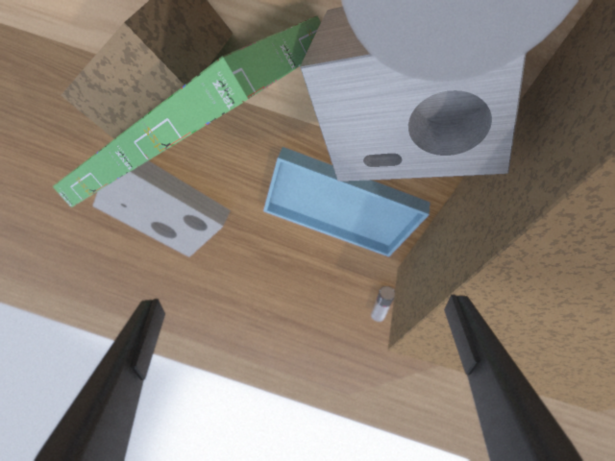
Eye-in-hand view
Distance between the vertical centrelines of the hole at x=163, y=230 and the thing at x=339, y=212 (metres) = 0.16 m
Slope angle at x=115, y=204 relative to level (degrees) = 0°
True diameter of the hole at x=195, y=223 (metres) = 0.02 m
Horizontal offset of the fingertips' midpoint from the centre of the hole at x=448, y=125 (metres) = 0.05 m
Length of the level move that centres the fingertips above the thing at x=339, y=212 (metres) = 0.08 m
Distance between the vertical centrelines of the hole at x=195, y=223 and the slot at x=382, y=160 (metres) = 0.18 m
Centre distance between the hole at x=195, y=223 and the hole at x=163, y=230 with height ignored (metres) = 0.04 m
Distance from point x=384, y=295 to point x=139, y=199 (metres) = 0.22 m
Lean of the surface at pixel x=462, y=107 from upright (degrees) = 90°
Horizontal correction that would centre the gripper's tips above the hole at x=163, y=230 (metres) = 0.21 m
